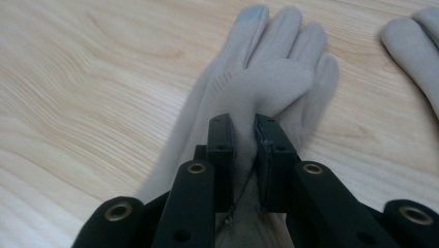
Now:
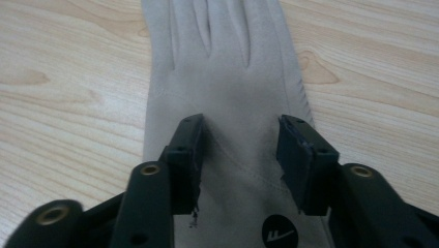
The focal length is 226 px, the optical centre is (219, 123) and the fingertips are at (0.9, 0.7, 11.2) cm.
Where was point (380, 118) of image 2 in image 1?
out of view
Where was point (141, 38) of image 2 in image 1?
[388, 74]
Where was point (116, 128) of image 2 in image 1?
[408, 172]
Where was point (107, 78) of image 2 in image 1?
[371, 113]
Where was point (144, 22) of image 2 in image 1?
[384, 56]
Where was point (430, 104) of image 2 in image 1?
out of view
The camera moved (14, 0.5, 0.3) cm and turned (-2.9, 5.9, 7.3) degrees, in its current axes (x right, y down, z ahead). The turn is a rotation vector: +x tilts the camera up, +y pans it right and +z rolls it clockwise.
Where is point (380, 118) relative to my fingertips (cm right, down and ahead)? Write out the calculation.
Same point in image 1: out of view, so can't triangulate
Depth by eye ≈ 12.4 cm
Right of the camera ≈ 9.0 cm
Down from the camera ≈ -0.3 cm
From the fingertips = (right, down, depth) - fingertips = (9.0, -0.3, 12.4) - (0.9, 0.7, 11.2) = (8.1, -1.0, 1.2) cm
Between the fingers? no
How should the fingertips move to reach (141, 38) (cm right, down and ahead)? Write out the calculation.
Same point in image 1: (388, 74)
Lens distortion: small
With the camera's turn undone = (388, 74) rotated by (2.9, -5.9, -7.3) degrees = (349, 47)
Disparity in x = 349 - 141 = 208 px
Pixels from centre = 349 - 219 = 130 px
Depth = (focal length × move right - pixels from centre × move ahead) / disparity = (226 × 14 - 130 × 0.3) / 208 = (3164 - 39) / 208 = 3125 / 208 = 15.0 cm
Right of the camera = (x - centre x) × depth / focal length = (141 - 219) × 15.0 / 226 = -5.2 cm
Down from the camera = (y - centre y) × depth / focal length = (38 - 123) × 15.0 / 226 = -5.6 cm
From the fingertips = (right, down, depth) - fingertips = (-5.2, -5.6, 15.0) - (0.9, 0.7, 11.2) = (-6.1, -6.3, 3.8) cm
Between the fingers? no
